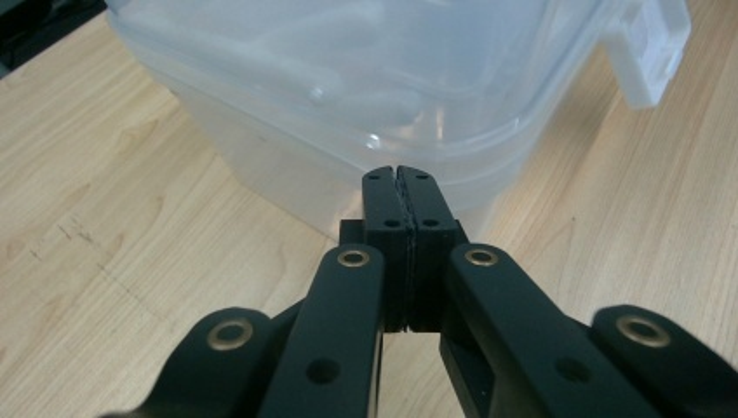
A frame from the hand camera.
Question: depth from camera for the surface at (651, 180)
Answer: 0.217 metres

Question: depth from camera for the surface at (712, 312)
Answer: 0.178 metres

Question: depth from camera for the surface at (119, 40)
Answer: 0.352 metres

Question: depth from camera for the surface at (79, 169)
Answer: 0.272 metres

Question: depth from camera for the surface at (340, 403)
Answer: 0.047 metres

Question: depth from camera for the surface at (399, 289)
Answer: 0.089 metres

Question: How far away does the surface at (44, 183) sit from the point where this was shot?
Answer: 0.269 metres

